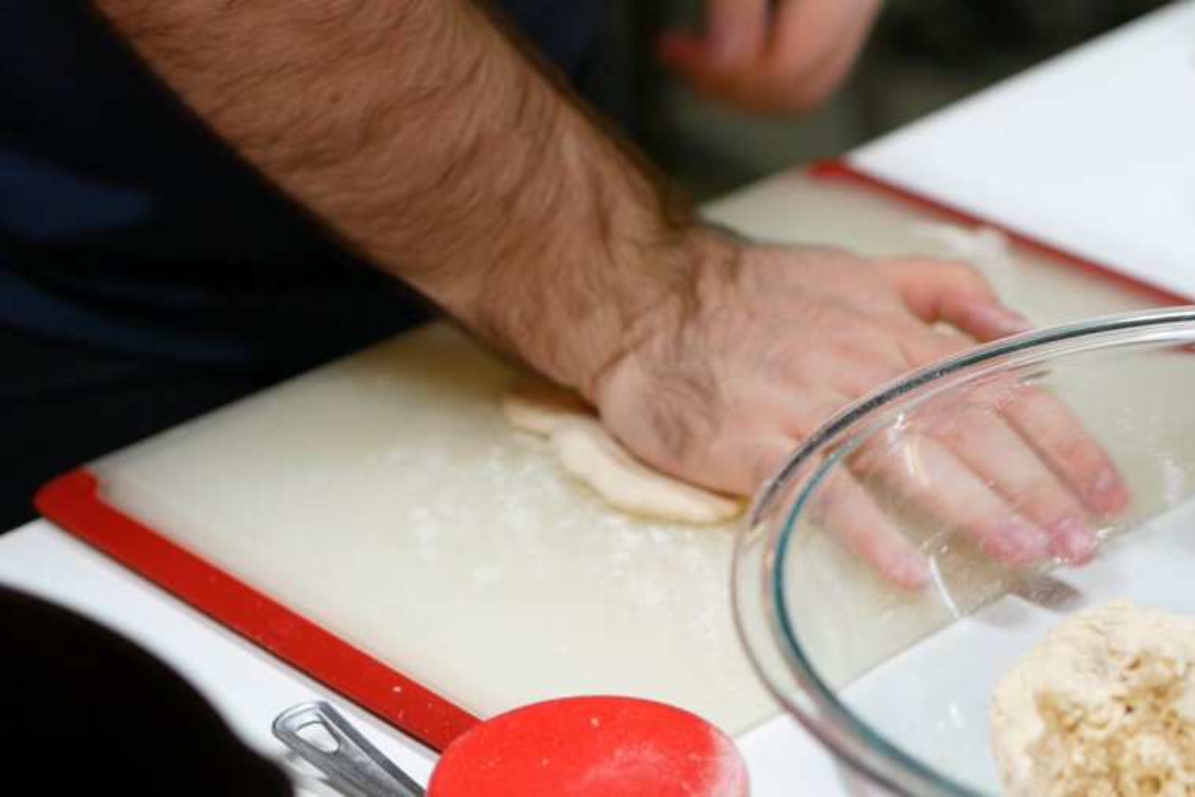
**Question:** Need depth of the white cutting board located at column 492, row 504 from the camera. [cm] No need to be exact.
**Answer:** roughly 102 cm

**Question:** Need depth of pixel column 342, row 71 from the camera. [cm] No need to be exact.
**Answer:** roughly 101 cm

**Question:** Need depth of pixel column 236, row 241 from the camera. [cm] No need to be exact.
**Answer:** roughly 121 cm

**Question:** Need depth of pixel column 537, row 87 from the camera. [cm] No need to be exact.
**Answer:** roughly 107 cm

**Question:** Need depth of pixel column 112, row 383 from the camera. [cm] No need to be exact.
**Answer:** roughly 122 cm

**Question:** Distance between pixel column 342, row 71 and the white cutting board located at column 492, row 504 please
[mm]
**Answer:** roughly 178 mm

